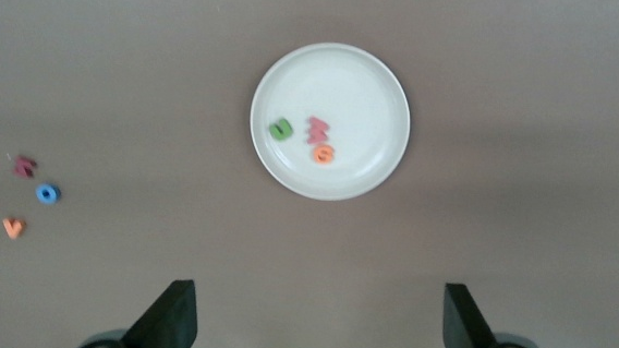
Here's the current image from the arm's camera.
Q: Any idea how wide the plate is in cm? Answer in JSON.
A: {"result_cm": 19.8}
Q: Please report the distance between the lens and the plate. Measure in cm. Answer in JSON.
A: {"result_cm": 54.1}
